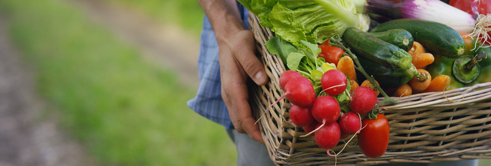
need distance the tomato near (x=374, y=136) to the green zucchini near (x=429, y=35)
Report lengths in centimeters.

23.8

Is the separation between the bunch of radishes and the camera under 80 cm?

yes

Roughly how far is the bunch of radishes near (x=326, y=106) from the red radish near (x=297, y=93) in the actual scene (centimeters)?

4.2

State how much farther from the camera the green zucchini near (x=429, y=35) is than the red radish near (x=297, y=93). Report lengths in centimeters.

17.3

